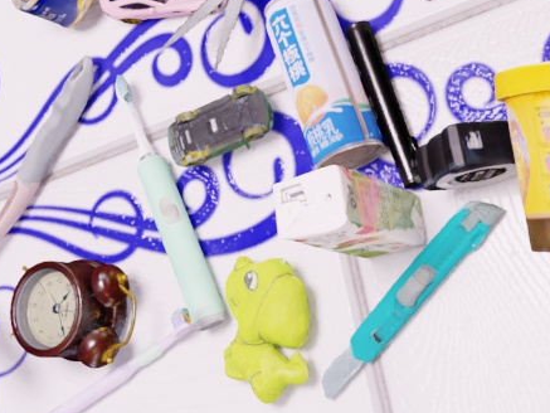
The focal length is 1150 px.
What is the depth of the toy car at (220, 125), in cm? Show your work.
Edge pixels: (170, 149), (270, 102)
Actual size ≈ 8.6 cm
Apparent size = √((270 − 170)² + (149 − 102)²) = 110 px
Distance = focal length × actual size ÷ apparent size = 1150 × 8.6 ÷ 110 = 89.9 cm
